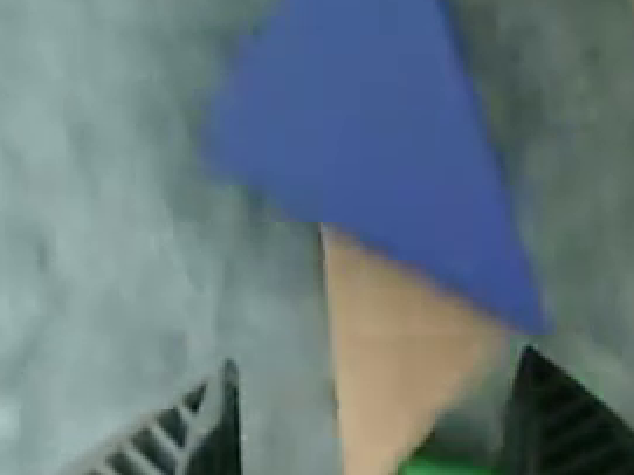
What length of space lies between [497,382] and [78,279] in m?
0.061

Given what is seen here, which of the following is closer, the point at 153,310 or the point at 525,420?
the point at 525,420

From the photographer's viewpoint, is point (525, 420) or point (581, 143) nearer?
point (525, 420)

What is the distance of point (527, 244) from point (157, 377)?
5.6cm

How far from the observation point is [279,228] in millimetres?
150

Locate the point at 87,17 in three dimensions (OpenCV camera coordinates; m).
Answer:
(-0.032, -0.030, 0.148)

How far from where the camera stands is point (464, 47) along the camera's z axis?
14.5 centimetres

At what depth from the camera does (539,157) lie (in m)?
0.147

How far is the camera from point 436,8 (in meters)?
0.133

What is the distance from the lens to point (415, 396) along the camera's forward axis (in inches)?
5.58

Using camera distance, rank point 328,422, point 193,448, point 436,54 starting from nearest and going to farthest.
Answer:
1. point 193,448
2. point 436,54
3. point 328,422

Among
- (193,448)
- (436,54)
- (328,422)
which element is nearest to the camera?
(193,448)

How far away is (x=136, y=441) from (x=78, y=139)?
5.5 cm

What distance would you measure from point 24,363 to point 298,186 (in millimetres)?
51

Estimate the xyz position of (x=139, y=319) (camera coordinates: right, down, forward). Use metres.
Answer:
(-0.026, 0.012, 0.153)

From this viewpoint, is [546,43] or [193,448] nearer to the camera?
[193,448]

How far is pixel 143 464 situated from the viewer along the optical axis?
0.348 ft

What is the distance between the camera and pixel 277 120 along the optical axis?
5.40 inches

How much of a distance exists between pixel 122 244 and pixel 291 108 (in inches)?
1.32

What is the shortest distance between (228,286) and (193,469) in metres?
0.047

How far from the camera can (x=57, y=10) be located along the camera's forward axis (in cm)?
14.8

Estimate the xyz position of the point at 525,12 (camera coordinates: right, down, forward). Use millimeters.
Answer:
(28, -30, 144)

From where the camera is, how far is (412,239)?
0.134 meters
